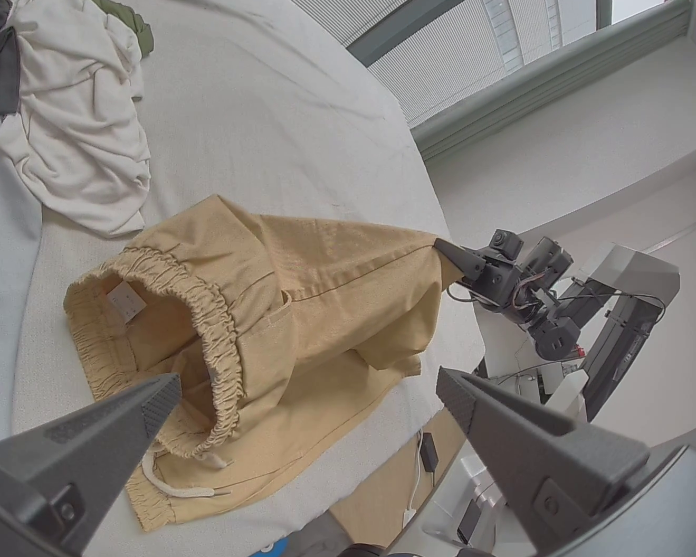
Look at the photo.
Q: depth of the spot at x=118, y=173
I need it in centimeters.
A: Estimated at 17.6 cm.
Q: Tell me how far into the scene the spot at x=318, y=200 sits, measured from the camera. I need it in centimeters.
A: About 44.5 cm.
Q: Which of the spot at x=447, y=282 or the spot at x=523, y=111 is the shorter distance from the camera?
A: The spot at x=447, y=282 sits closer.
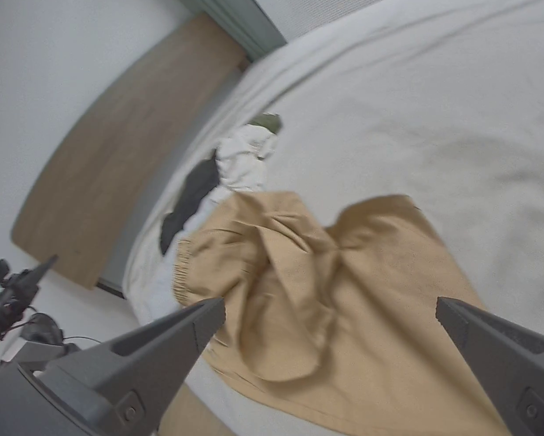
Q: depth of the spot at x=209, y=195
I need it in centimeters.
A: Estimated at 59.2 cm.
Q: Tell me how far into the scene the spot at x=364, y=42 sits, measured from the camera. I need it in centimeters.
A: About 50.5 cm.
Q: Which of the spot at x=152, y=144 or the spot at x=176, y=213 is the shorter distance from the camera?
A: The spot at x=176, y=213 sits closer.
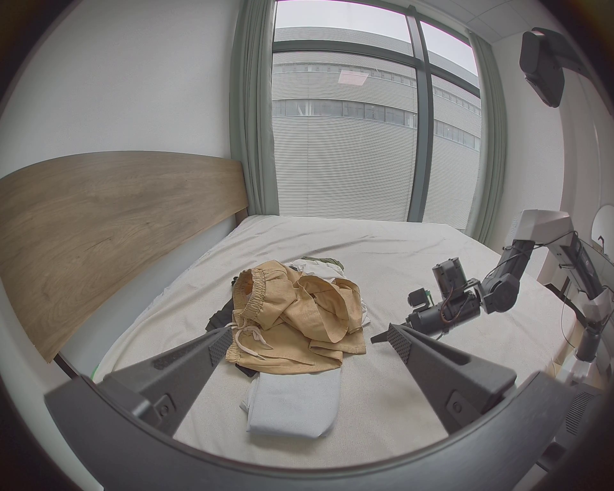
Q: depth of the spot at x=267, y=230
I need it in centimeters.
A: Estimated at 102.8 cm.
Q: Tell me how far into the scene the spot at x=203, y=106 sits, measured from the camera. I need it in centimeters.
A: About 71.1 cm.
Q: Which of the spot at x=199, y=228 or the spot at x=203, y=323 is the shorter distance from the camera?
A: The spot at x=203, y=323 sits closer.
